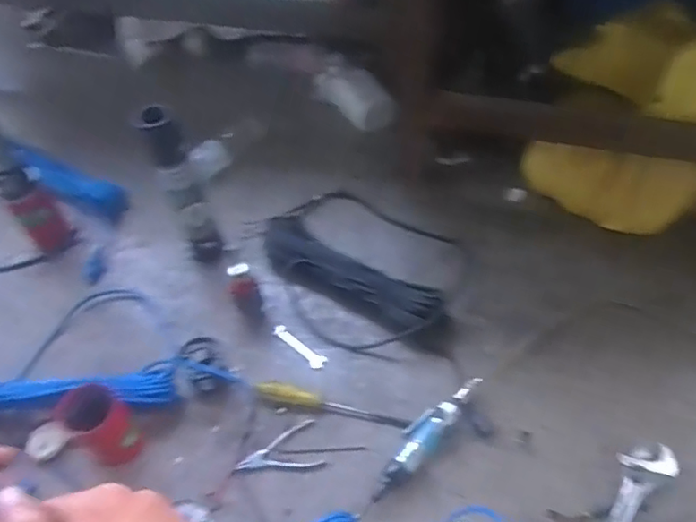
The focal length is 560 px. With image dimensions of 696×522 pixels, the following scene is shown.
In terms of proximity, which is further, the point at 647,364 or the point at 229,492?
the point at 647,364

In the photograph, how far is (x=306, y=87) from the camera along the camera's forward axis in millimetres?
1426

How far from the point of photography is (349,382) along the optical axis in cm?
93.8

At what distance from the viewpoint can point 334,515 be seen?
0.774 m

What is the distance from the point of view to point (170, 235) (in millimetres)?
1230

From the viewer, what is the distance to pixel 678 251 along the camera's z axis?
1.024 meters

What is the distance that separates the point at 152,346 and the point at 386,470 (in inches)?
18.64

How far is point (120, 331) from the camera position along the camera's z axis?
1037mm

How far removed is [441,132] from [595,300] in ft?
1.592

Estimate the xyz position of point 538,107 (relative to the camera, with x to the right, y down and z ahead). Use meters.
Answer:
(0.388, -0.309, 1.143)

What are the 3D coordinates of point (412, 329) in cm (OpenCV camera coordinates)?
(11.2, 11.9, 95.9)

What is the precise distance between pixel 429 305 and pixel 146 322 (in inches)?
20.43

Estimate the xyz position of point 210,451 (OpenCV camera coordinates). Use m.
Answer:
(-0.213, 0.298, 0.876)

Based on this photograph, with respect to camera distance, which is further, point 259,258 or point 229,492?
point 259,258

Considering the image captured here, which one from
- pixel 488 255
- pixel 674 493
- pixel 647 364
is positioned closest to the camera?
pixel 674 493

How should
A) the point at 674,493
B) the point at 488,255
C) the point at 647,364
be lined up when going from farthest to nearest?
1. the point at 488,255
2. the point at 647,364
3. the point at 674,493

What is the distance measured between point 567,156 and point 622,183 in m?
0.119

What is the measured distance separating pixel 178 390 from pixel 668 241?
0.916 meters

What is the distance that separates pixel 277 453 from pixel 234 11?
3.769 feet

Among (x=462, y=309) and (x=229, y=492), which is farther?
(x=462, y=309)

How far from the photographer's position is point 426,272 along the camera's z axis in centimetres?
102.3

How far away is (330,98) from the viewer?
1.398m

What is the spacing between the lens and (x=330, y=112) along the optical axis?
137.3cm
